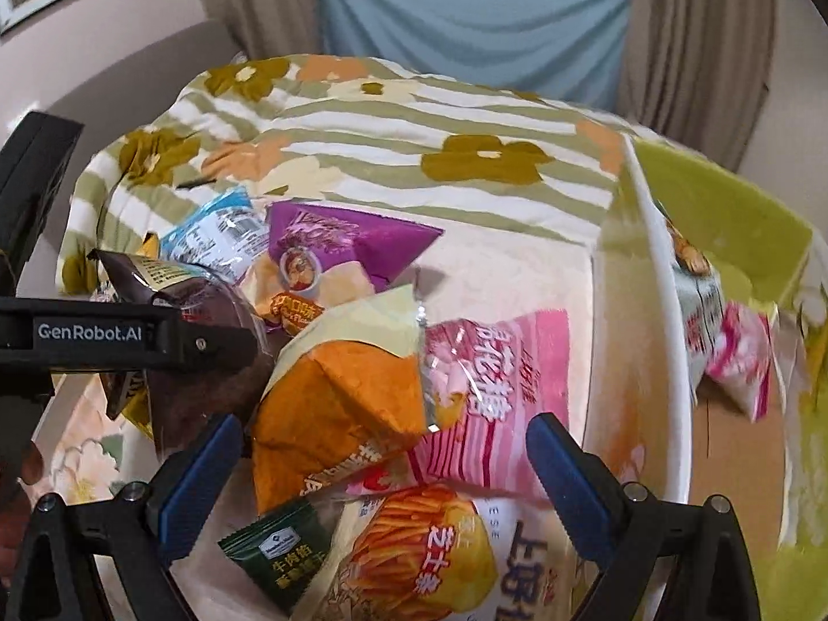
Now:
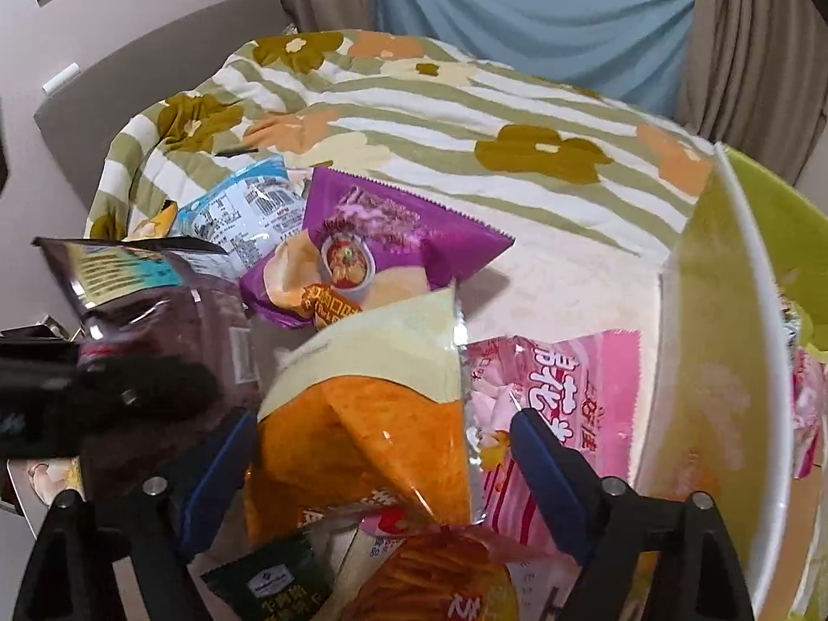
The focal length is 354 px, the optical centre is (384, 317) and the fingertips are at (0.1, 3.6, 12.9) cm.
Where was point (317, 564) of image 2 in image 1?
[319, 526]
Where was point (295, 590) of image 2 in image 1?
[302, 549]
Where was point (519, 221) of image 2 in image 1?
[461, 224]
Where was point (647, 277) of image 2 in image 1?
[579, 261]
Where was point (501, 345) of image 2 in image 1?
[448, 326]
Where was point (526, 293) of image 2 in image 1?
[471, 287]
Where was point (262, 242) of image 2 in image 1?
[236, 265]
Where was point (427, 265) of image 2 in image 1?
[362, 259]
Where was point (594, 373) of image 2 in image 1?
[529, 344]
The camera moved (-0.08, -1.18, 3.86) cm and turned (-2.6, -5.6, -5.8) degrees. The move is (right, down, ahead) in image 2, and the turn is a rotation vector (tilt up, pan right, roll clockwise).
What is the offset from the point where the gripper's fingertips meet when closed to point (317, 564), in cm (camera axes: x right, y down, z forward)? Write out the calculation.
Match in image 1: (319, 526)
Lens distortion: too large to triangulate
Depth ~ 12.4 cm
Right of the camera ~ -2.9 cm
Down from the camera ~ 10.7 cm
From the fingertips = (right, down, depth) - fingertips = (-2.9, 10.7, 12.4) - (0.1, 3.6, 12.9) = (-3.0, 7.1, -0.5) cm
Between the fingers? no
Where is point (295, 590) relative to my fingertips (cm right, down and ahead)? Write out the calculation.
Match in image 1: (302, 549)
Lens distortion: too large to triangulate
Depth ~ 11.2 cm
Right of the camera ~ -3.7 cm
Down from the camera ~ 11.4 cm
From the fingertips = (right, down, depth) - fingertips = (-3.7, 11.4, 11.2) - (0.1, 3.6, 12.9) = (-3.8, 7.8, -1.7) cm
Between the fingers? no
